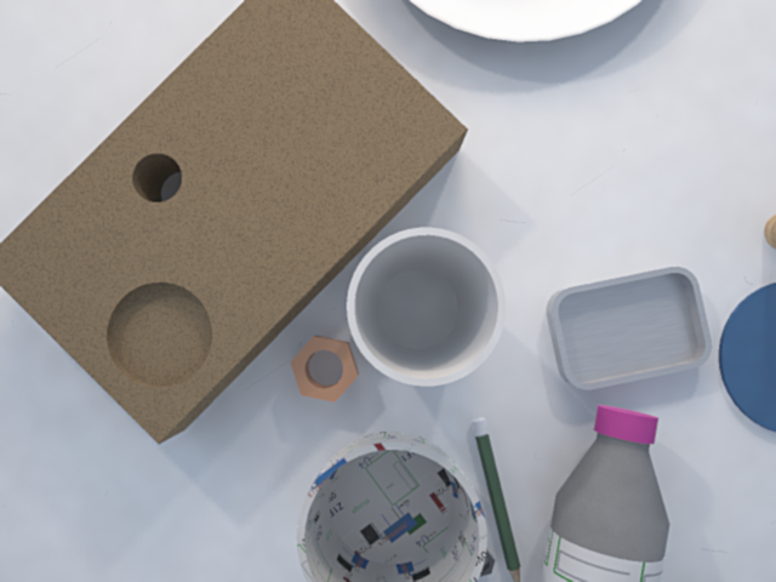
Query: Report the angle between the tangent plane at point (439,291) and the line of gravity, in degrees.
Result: about 90°
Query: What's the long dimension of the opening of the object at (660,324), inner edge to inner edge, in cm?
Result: about 7.5 centimetres
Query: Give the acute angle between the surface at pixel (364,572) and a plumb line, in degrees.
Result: about 9°
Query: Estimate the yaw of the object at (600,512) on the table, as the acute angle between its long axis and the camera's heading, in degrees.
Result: about 11°
